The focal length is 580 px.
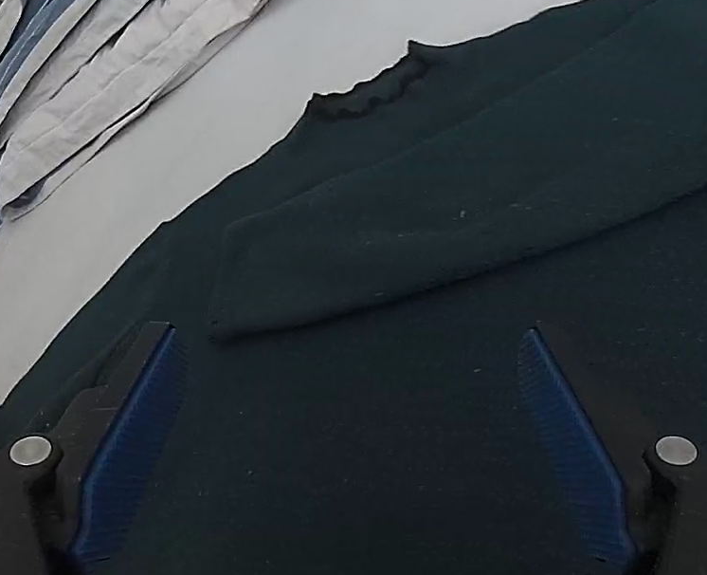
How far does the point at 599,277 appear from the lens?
0.21 m

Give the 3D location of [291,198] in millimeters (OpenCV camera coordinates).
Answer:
(-40, -56, 375)

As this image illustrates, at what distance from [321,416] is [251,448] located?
0.04 metres

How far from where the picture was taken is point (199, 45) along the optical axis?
2.404 ft

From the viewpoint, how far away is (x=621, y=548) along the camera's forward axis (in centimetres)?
6.7

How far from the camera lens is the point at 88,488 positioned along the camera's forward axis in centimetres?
7.4

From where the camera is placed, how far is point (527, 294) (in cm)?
23.0

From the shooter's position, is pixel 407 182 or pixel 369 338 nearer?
pixel 369 338

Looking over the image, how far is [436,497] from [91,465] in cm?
14.7

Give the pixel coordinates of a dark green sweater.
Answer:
[556,326]

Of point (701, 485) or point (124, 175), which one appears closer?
point (701, 485)

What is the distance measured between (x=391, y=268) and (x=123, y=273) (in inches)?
10.27

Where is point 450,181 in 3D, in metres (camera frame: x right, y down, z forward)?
(0.050, -0.054, 0.298)

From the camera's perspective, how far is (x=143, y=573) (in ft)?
0.82

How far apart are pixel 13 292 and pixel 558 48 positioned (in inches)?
26.71

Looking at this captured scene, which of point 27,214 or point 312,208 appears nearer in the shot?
point 312,208

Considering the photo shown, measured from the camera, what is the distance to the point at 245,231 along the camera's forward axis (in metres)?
0.38

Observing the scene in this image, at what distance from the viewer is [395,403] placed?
236mm
